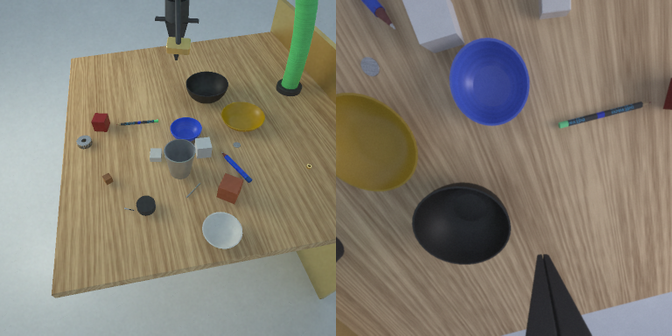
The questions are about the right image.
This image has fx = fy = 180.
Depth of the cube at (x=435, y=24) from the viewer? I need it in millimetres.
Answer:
202 millimetres
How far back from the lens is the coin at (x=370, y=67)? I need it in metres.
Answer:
0.257 metres
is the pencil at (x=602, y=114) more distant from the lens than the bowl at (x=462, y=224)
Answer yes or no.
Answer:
no
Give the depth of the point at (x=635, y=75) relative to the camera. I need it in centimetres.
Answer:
25.2 centimetres
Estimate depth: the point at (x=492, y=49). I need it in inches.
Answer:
9.1 inches
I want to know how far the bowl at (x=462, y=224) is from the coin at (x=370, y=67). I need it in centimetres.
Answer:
28.3 centimetres
